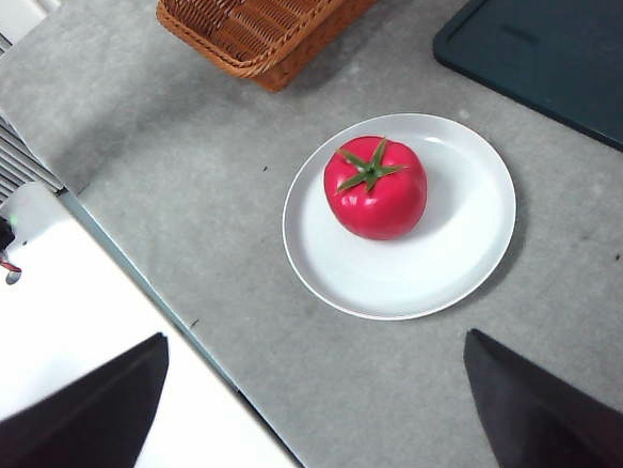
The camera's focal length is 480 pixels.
[request] Give me the depth of the spot at (472, 388). Use meters. Format: JSON
[reply] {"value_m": 0.116}
[request] What is the depth value of the spot at (545, 244)? Use meters. Format: JSON
[reply] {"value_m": 0.353}
[request] What distance separates the spot at (217, 57) from the camera? Use meters. Format: JSON
[reply] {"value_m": 0.457}
[request] From the camera, how far is the spot at (109, 252)? Use meters. Format: JSON
[reply] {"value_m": 0.479}
